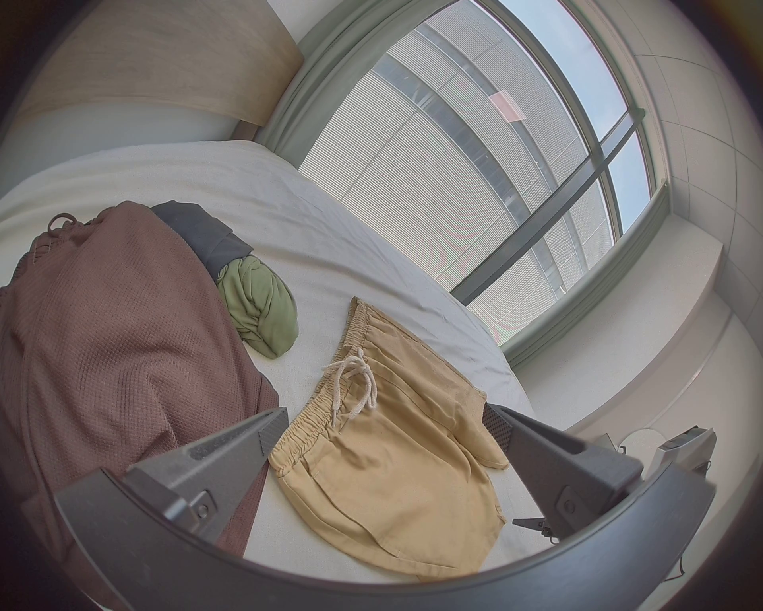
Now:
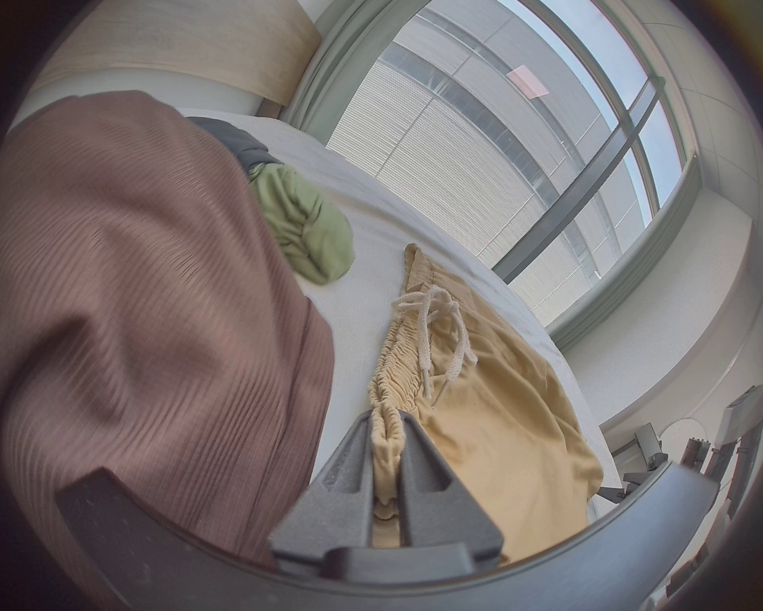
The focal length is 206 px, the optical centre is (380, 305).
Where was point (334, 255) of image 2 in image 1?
[281, 338]
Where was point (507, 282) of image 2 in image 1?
[468, 300]
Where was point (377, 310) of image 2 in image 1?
[312, 374]
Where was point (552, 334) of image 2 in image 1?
[512, 348]
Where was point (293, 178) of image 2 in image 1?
[250, 277]
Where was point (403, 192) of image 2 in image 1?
[370, 217]
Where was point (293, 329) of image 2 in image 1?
[254, 402]
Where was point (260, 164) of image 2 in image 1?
[224, 266]
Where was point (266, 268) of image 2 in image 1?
[235, 365]
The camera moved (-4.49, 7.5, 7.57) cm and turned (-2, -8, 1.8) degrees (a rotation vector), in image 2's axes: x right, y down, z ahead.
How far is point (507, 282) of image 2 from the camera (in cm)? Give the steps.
Match in image 1: (468, 300)
Lens distortion: too large to triangulate
Estimated depth ≈ 126.6 cm
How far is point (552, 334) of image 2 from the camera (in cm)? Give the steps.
Match in image 1: (512, 348)
Lens distortion: too large to triangulate
Estimated depth ≈ 138.7 cm
